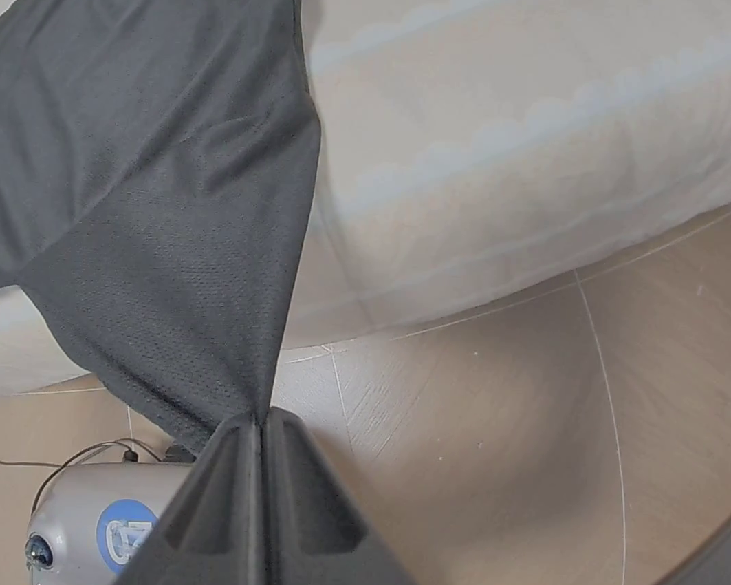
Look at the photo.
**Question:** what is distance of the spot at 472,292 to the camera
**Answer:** 25.5 centimeters

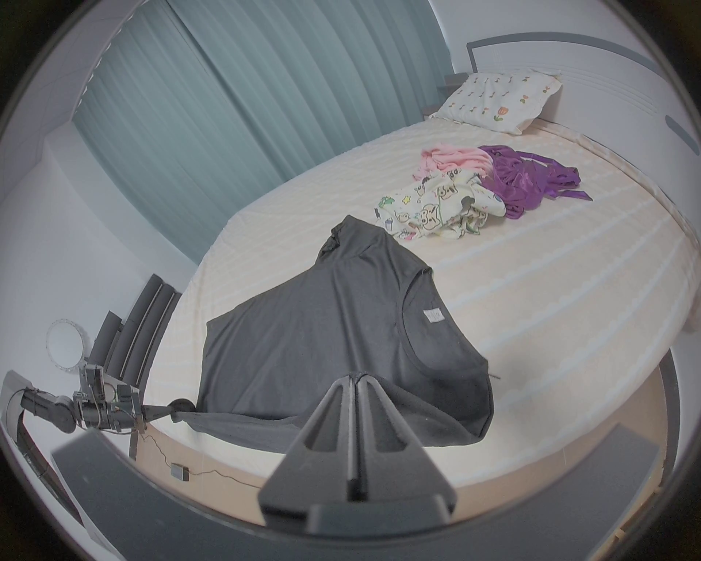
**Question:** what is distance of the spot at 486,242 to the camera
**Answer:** 29.9 centimeters

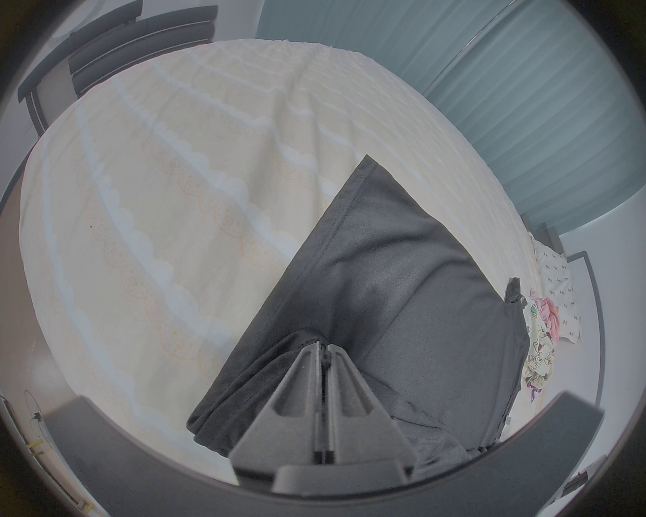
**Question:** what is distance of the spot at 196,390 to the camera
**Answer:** 7.7 centimeters

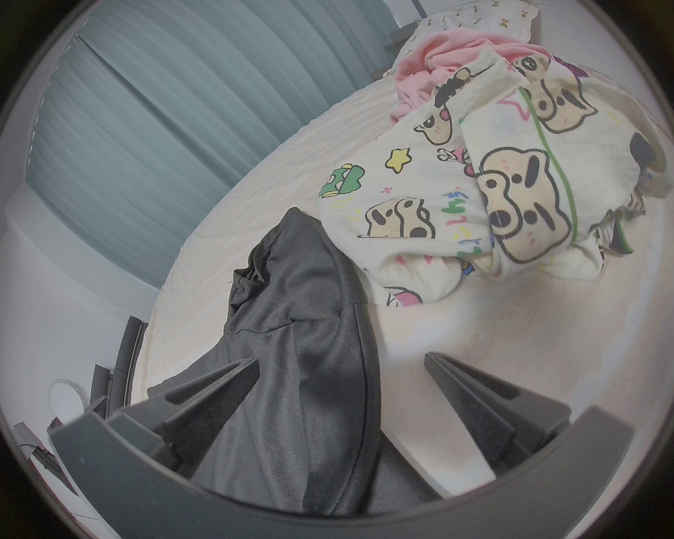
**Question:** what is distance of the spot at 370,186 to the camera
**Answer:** 12.2 centimeters

